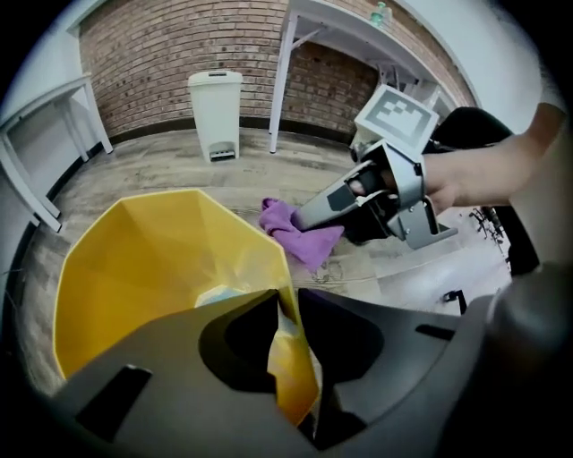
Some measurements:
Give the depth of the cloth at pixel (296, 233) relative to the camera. 0.153 metres
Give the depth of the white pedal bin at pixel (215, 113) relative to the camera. 0.406 metres
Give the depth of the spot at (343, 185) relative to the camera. 0.118 metres
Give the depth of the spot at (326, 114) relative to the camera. 0.925 metres
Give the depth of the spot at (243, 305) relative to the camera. 0.069 metres
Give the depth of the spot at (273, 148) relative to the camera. 0.712 metres
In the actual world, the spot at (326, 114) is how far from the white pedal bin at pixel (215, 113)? 0.944 metres
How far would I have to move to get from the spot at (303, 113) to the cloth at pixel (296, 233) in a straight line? 1.203 metres
